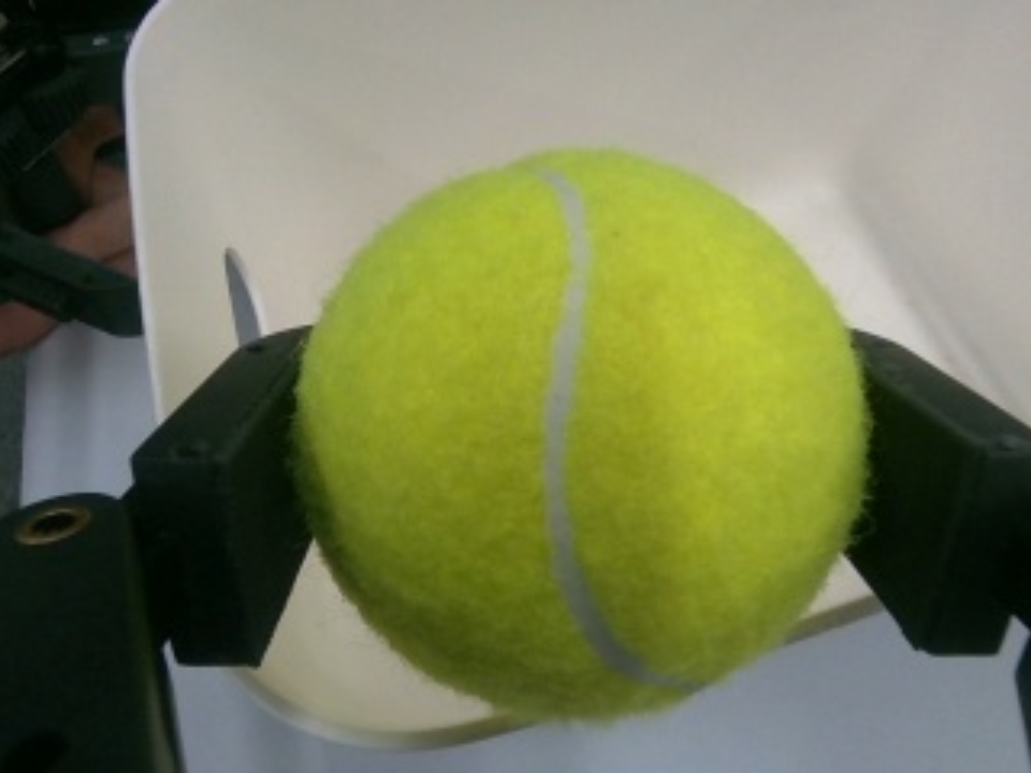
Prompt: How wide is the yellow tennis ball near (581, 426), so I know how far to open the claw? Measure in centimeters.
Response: approximately 6.3 cm

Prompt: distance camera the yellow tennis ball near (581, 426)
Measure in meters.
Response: approximately 0.066 m

